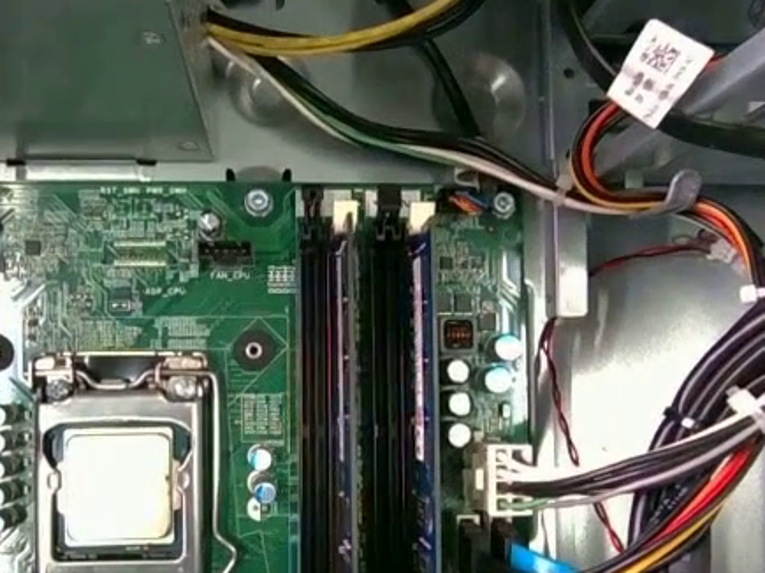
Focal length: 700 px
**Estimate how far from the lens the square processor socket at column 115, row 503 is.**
about 194 mm

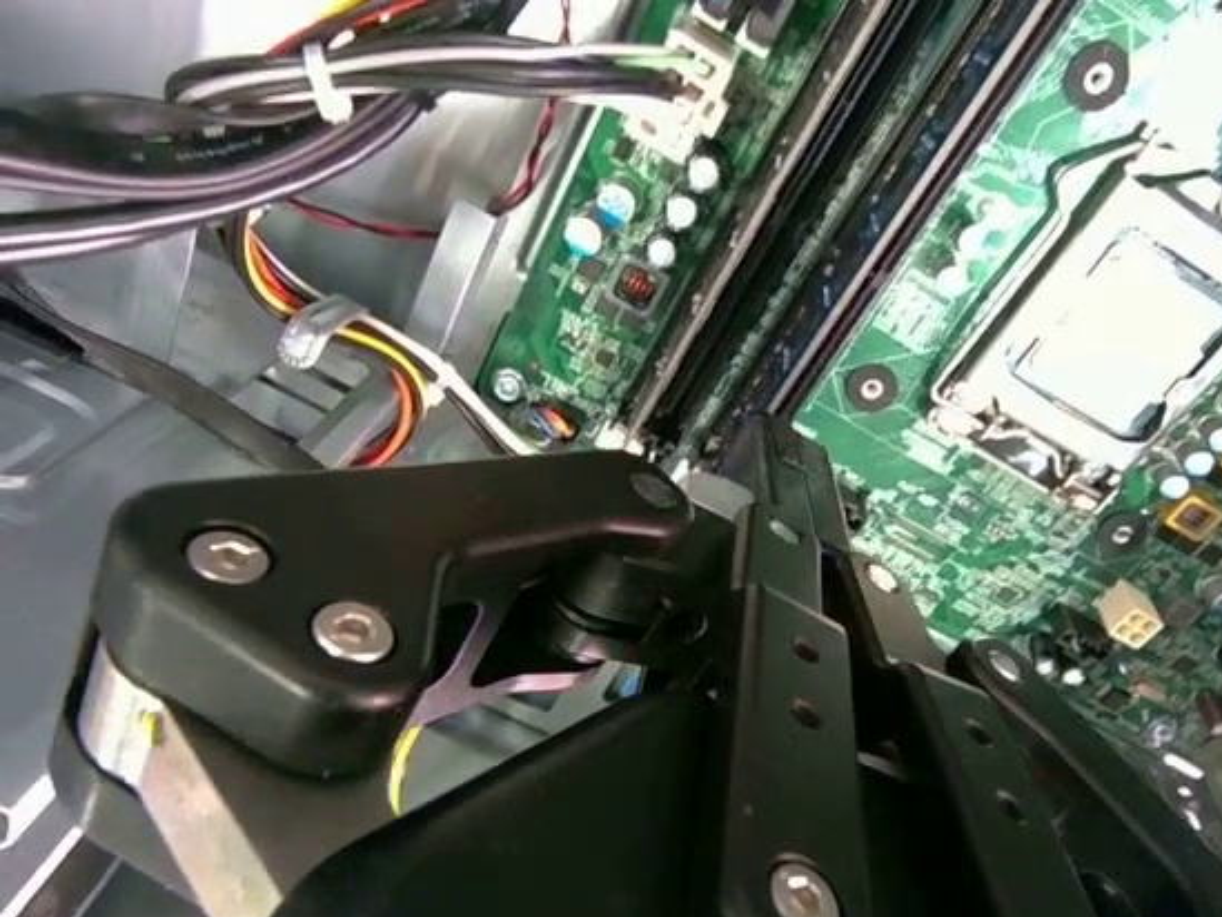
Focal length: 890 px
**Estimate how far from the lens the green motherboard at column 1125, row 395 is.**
about 195 mm

